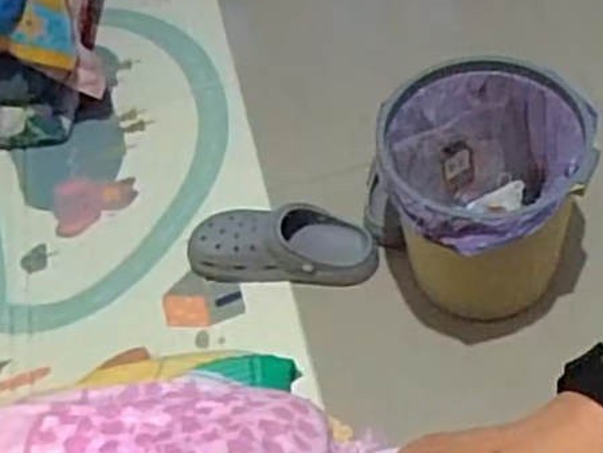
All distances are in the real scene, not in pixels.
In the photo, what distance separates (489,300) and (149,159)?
582mm

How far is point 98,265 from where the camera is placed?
4.236 feet

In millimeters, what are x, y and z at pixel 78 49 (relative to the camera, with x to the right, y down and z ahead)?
(-323, -270, 1350)

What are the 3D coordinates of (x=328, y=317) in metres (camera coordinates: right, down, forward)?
(0.051, 0.147, 1.386)

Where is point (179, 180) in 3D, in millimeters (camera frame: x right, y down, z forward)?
(-175, -72, 1338)

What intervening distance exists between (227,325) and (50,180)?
386mm

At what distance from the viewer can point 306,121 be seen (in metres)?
1.77

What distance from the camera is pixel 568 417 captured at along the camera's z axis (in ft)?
1.11

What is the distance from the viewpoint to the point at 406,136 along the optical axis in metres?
1.04

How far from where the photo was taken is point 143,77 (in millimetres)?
1472

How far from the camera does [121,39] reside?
1529mm

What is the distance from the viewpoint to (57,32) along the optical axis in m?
1.32

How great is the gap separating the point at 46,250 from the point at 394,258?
1.637 feet

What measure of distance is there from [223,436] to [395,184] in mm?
501

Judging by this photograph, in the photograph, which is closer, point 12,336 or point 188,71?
point 12,336

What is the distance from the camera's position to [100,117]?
144.3 cm

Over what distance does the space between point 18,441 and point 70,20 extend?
960 millimetres

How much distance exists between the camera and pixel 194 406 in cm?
54.3

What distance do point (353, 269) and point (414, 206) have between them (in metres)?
0.30
